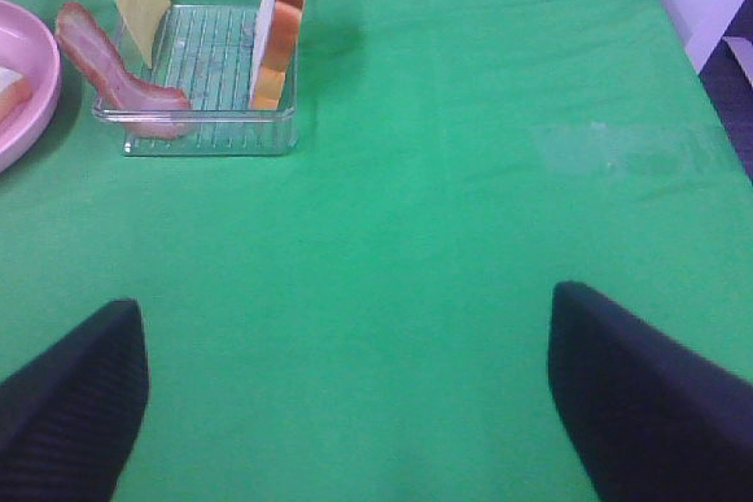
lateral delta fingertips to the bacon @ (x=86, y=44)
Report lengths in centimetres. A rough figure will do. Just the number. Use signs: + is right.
-16
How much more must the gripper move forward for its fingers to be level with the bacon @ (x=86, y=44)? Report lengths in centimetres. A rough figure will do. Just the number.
33
